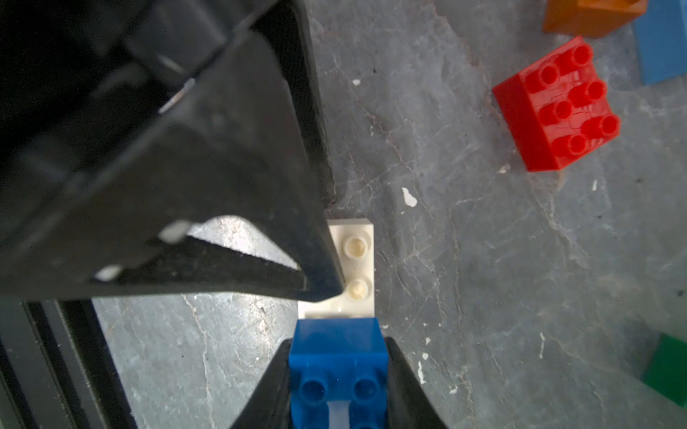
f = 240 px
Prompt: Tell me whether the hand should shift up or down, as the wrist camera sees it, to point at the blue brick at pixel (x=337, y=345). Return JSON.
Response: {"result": "up"}

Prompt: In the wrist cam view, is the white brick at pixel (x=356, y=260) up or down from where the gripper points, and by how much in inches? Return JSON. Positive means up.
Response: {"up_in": 1.2}

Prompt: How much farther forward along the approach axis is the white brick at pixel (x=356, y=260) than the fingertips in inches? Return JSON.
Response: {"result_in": 0.6}

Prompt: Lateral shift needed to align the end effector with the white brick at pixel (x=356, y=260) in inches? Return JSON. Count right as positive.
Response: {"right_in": 0.3}

